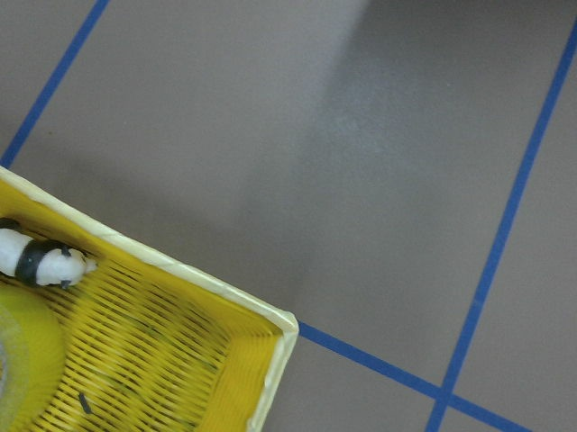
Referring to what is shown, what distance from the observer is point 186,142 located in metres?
0.354

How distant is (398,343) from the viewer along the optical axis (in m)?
0.334

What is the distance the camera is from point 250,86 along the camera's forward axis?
36.4 centimetres

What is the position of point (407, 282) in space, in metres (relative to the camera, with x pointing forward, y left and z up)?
(0.343, -0.097, -0.056)

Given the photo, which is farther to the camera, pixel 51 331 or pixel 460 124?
pixel 460 124

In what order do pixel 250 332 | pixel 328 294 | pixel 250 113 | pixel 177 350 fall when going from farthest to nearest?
1. pixel 250 113
2. pixel 328 294
3. pixel 177 350
4. pixel 250 332

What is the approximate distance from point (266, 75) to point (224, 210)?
12.6 cm

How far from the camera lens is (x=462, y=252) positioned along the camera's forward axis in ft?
1.145

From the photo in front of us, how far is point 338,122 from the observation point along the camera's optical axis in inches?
14.26

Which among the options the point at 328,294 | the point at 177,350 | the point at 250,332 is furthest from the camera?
the point at 328,294

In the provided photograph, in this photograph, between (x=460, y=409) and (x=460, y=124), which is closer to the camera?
(x=460, y=409)

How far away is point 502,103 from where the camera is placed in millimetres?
372

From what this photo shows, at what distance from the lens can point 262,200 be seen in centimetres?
34.8

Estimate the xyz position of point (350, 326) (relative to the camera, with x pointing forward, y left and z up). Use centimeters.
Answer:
(33.5, -4.9, -9.0)

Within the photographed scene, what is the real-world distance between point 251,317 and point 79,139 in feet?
0.710

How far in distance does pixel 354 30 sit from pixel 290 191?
16.1cm

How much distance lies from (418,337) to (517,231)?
0.411ft

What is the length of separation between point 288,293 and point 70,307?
0.170m

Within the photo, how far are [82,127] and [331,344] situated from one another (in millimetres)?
275

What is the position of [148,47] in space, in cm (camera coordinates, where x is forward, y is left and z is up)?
(36.6, 12.4, 14.8)

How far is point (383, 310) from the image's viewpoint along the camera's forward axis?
0.338m

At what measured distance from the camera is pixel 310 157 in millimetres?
356

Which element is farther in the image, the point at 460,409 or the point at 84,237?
the point at 460,409
